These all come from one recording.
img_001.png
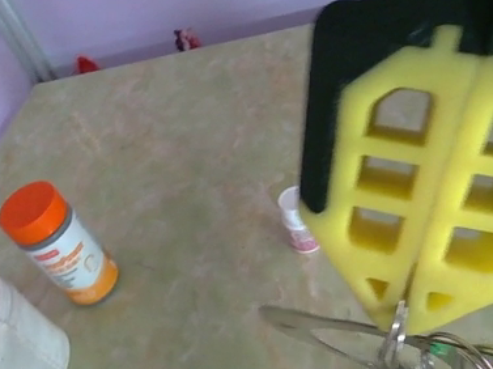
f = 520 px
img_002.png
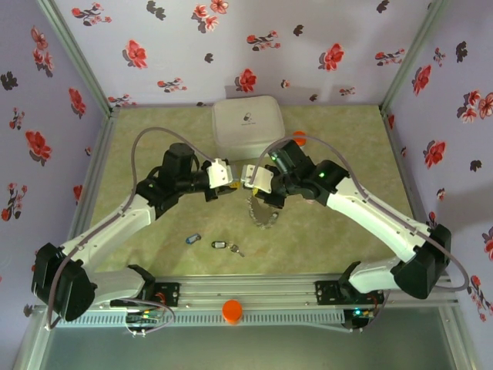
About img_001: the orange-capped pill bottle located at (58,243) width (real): 5 centimetres.
